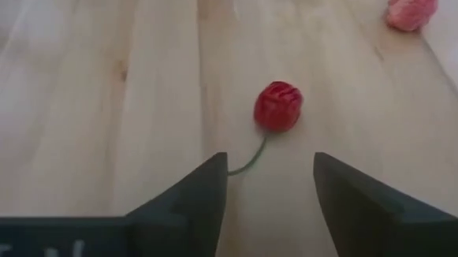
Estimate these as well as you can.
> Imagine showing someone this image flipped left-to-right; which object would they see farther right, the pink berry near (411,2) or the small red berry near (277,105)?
the small red berry
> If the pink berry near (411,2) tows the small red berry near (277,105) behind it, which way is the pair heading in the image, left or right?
right
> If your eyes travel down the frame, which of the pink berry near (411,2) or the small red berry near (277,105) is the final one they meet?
the small red berry
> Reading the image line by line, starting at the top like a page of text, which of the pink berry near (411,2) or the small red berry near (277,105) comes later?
the small red berry
